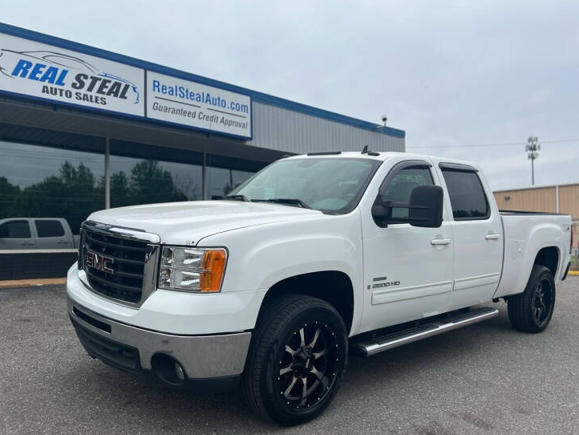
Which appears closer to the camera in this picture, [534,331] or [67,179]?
[534,331]

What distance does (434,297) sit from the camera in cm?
427

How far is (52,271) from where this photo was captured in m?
9.97

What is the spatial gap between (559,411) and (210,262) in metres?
2.77

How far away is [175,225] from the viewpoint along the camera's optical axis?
2.95m

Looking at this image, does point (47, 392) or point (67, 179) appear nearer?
point (47, 392)

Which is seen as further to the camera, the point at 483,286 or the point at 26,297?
the point at 26,297

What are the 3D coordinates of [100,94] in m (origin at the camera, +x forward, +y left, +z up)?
(9.17, 3.50, 2.28)

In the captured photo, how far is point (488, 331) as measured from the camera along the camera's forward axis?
5920mm

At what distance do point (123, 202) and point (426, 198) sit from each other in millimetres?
9332

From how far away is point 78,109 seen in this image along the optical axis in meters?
9.06

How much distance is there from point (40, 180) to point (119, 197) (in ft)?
5.53

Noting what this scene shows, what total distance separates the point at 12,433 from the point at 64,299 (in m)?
4.87

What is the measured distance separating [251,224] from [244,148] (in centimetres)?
954

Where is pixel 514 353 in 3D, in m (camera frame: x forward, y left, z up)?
(4.98, -2.29, -1.39)

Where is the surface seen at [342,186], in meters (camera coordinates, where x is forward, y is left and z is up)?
(3.98, -0.43, 0.25)

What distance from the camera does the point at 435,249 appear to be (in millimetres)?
4229

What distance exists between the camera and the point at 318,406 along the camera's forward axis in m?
3.30

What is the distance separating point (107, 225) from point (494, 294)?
3905 mm

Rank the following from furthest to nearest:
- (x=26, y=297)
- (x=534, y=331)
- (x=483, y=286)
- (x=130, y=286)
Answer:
1. (x=26, y=297)
2. (x=534, y=331)
3. (x=483, y=286)
4. (x=130, y=286)

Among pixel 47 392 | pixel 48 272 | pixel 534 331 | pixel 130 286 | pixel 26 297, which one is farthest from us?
pixel 48 272

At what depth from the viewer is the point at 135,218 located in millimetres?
3230

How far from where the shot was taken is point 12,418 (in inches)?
128
